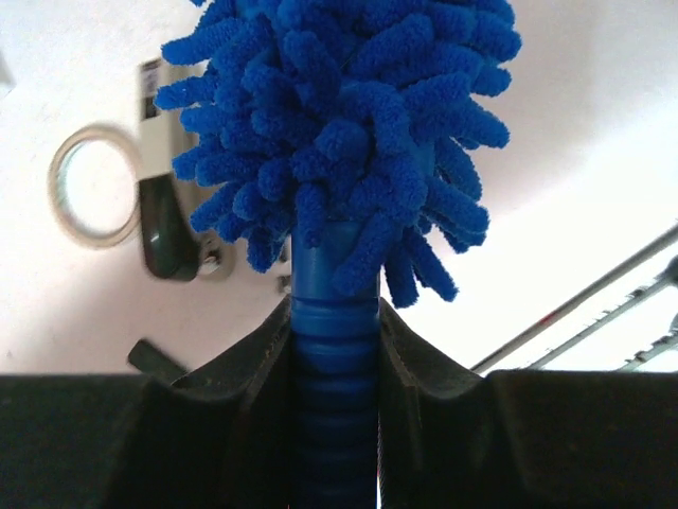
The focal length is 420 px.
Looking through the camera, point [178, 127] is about twenty-six centimetres away.
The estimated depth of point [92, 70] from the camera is thirty-two centimetres.
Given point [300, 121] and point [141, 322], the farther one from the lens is point [141, 322].
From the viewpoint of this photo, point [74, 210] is thirty-four centimetres away.
